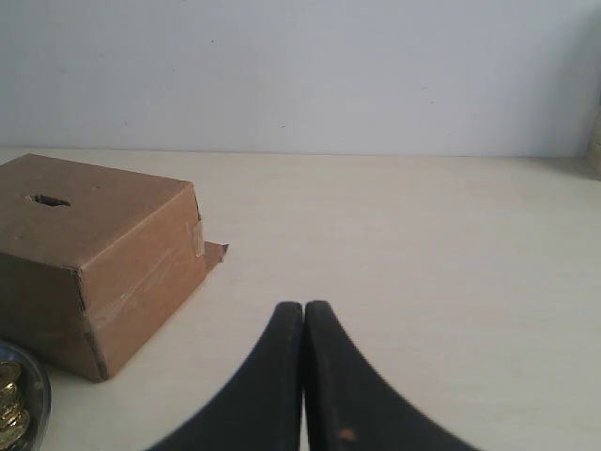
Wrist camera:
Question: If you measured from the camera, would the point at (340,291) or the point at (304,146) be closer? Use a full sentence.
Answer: Of the point at (340,291) and the point at (304,146), the one in front from the camera's view is the point at (340,291).

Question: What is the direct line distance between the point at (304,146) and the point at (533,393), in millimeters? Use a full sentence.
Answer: The distance from the point at (304,146) to the point at (533,393) is 457mm.

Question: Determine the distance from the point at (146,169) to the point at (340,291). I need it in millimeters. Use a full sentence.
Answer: Measured in 3D, the distance from the point at (146,169) to the point at (340,291) is 377mm.

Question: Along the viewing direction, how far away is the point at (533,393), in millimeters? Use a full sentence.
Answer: The point at (533,393) has a depth from the camera of 329mm.

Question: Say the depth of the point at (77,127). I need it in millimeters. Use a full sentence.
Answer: From the viewpoint of this photo, the point at (77,127) is 726mm away.

